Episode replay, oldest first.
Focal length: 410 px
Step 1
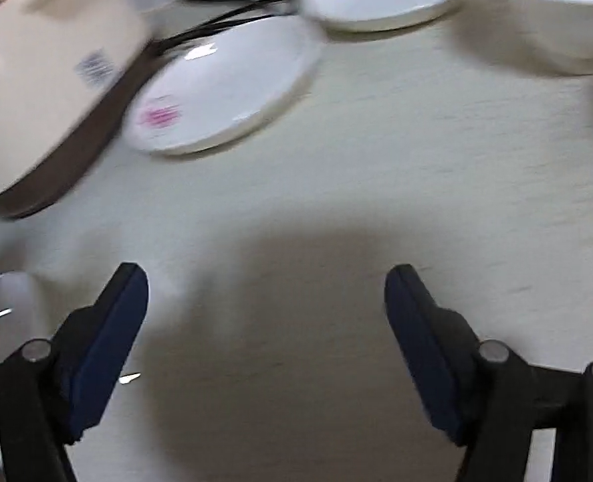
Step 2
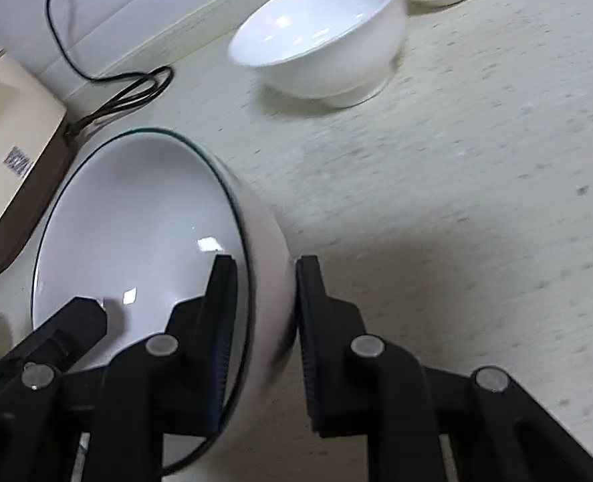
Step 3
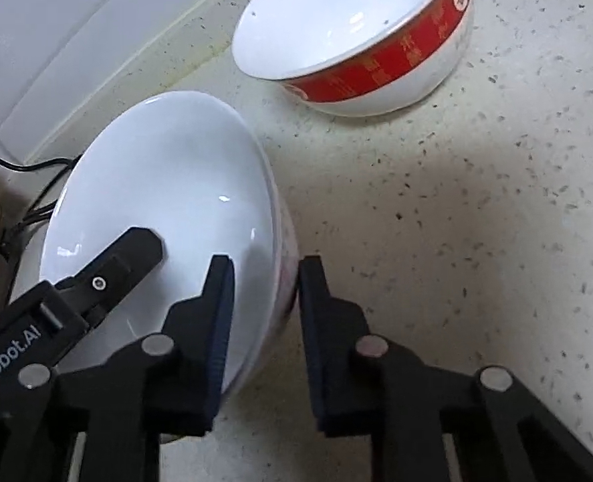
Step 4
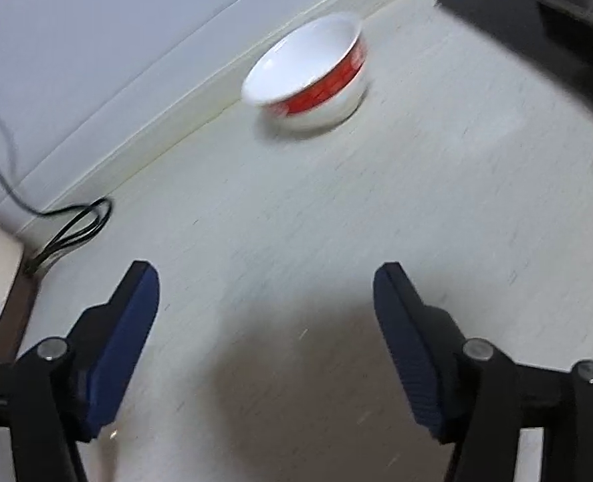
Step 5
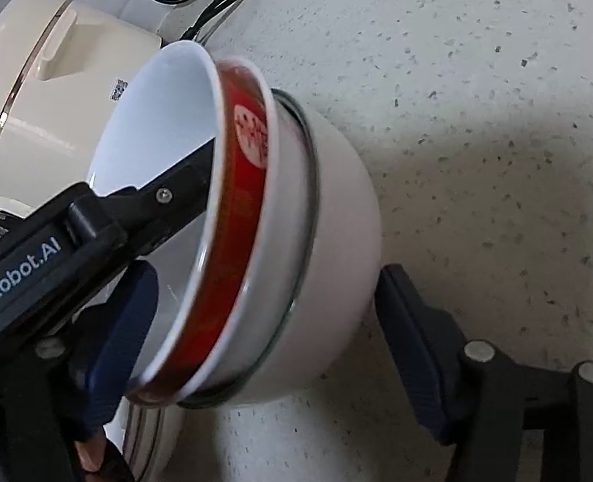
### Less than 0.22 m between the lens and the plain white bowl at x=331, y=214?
yep

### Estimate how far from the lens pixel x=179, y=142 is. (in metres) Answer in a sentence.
It's about 0.147 m away.

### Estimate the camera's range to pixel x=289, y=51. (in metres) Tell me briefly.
Maybe 0.233 m.

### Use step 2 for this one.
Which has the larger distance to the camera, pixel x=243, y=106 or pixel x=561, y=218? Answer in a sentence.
It's pixel x=243, y=106.

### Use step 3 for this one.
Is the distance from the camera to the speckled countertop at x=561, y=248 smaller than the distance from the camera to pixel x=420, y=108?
yep

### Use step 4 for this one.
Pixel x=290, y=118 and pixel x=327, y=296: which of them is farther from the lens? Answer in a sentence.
I think pixel x=290, y=118.

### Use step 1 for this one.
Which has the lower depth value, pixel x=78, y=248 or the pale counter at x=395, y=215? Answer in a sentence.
The pale counter at x=395, y=215 is closer.

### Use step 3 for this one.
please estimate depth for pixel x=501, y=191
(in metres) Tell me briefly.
About 0.123 m.

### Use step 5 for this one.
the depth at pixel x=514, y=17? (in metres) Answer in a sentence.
Pixel x=514, y=17 sits about 0.111 m away.

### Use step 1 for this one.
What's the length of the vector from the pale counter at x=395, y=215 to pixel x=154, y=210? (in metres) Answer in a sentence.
I get 0.146 m.

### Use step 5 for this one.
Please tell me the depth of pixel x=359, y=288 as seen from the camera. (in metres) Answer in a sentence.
It's roughly 0.102 m from the lens.

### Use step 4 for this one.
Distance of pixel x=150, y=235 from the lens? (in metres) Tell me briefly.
0.368 m.

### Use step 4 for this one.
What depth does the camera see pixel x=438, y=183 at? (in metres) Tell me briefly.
Maybe 0.221 m.

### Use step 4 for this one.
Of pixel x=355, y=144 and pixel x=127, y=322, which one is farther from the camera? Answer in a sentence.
Pixel x=355, y=144 is deeper.

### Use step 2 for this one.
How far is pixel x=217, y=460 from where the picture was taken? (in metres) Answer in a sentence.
It's roughly 0.141 m from the lens.

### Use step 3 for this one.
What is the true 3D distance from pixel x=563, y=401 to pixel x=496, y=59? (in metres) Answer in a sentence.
It's about 0.127 m.

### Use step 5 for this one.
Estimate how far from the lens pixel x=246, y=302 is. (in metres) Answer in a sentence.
The camera is 0.083 m from pixel x=246, y=302.

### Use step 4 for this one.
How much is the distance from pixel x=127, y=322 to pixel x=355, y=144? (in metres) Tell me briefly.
About 0.224 m.

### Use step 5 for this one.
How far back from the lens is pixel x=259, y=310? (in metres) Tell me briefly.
Approximately 0.087 m.

